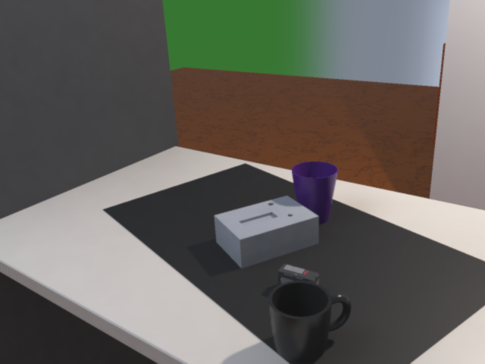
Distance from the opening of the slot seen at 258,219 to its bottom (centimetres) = 0.5
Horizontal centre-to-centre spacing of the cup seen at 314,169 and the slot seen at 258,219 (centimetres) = 13.7
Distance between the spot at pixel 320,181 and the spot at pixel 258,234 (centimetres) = 15.4
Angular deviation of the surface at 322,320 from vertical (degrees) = 2
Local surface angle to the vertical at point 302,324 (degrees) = 1
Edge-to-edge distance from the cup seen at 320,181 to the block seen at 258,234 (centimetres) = 1.1
